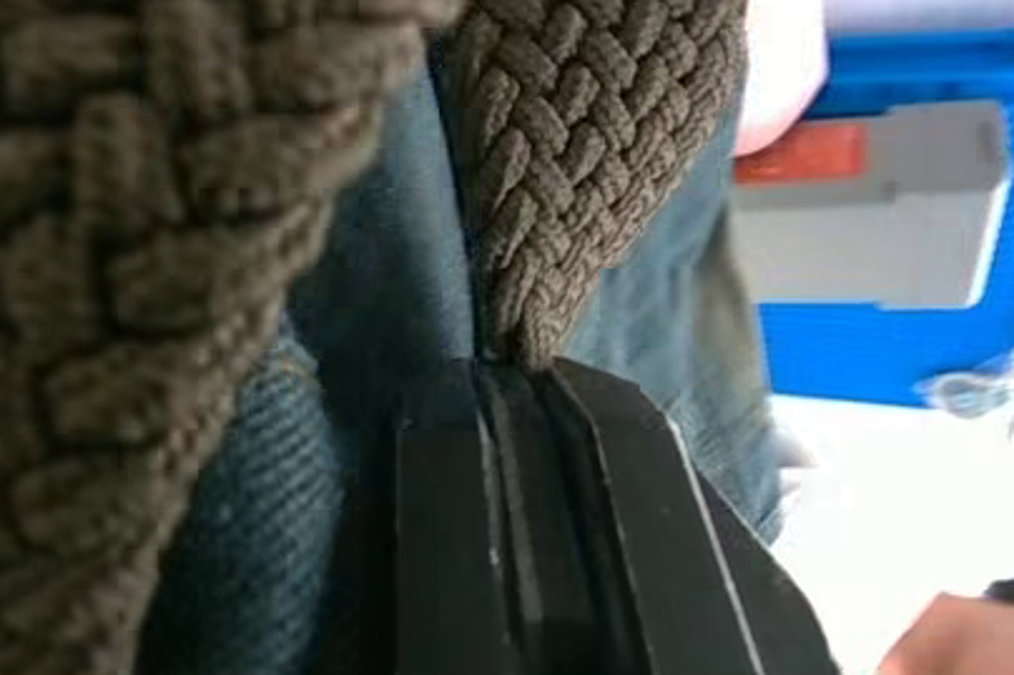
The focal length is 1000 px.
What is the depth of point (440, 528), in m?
0.065
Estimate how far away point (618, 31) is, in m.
0.083
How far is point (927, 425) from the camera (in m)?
1.009
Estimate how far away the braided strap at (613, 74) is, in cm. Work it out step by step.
Actual size ≈ 2.6 cm
Endpoints: (450, 67), (738, 80)
Size in the image = √((738 − 450)² + (80 − 67)²) = 288 px
Depth = focal length × actual size ÷ size in the image = 1000 × 2.6 ÷ 288 = 9.0 cm
